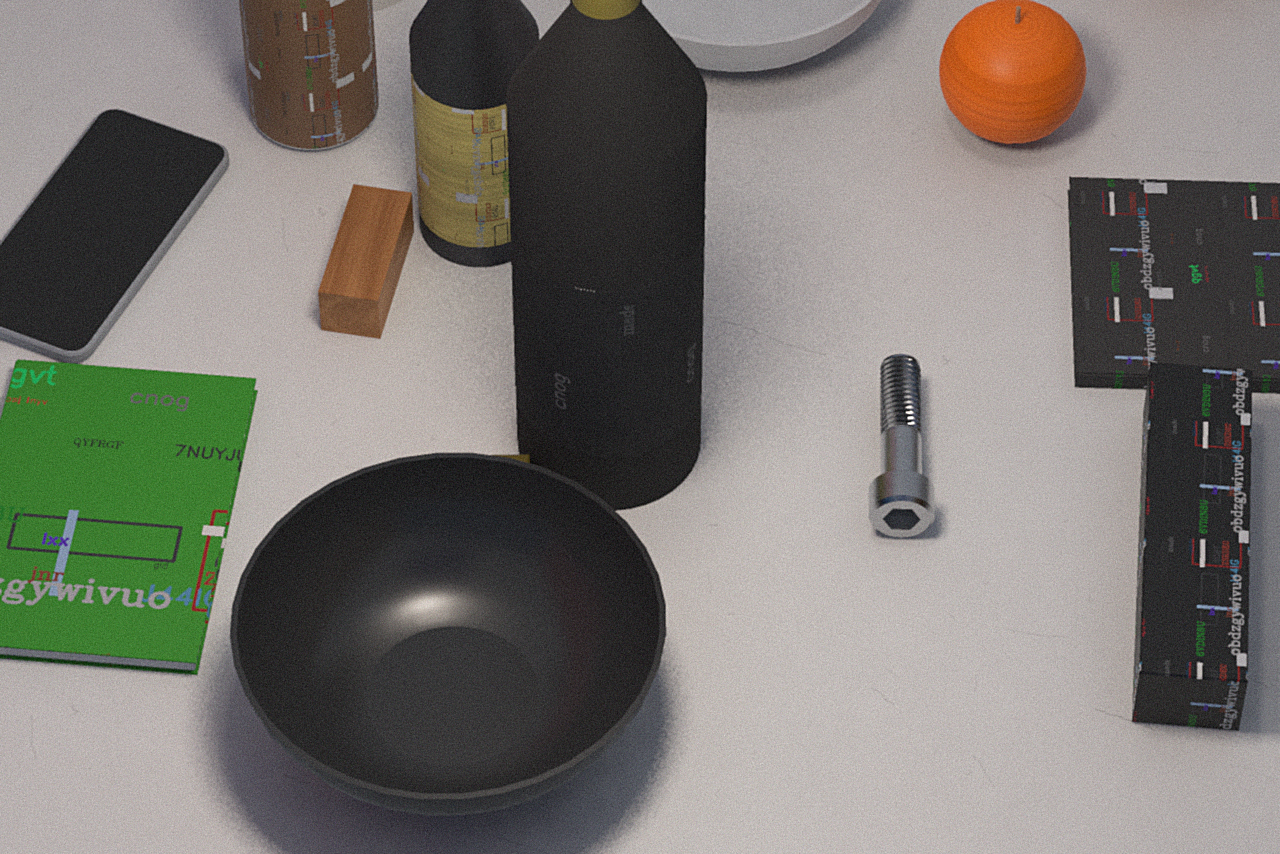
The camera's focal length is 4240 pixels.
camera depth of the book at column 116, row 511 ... 1.99 meters.
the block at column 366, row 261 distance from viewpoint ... 2.06 meters.
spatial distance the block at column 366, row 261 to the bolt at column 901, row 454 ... 0.28 meters.
